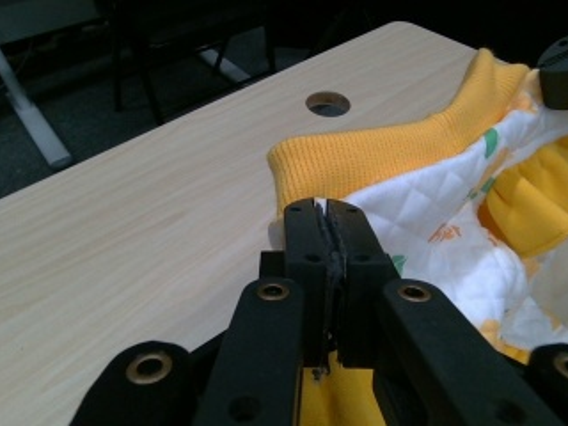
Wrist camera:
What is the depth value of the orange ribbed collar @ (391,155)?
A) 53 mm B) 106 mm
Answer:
B
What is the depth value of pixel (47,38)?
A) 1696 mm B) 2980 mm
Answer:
A
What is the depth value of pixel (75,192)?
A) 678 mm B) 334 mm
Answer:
B
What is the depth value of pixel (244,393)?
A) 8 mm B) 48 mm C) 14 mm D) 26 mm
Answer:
B
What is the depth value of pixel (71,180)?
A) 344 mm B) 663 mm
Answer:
A
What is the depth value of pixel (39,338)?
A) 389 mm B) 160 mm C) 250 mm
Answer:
C
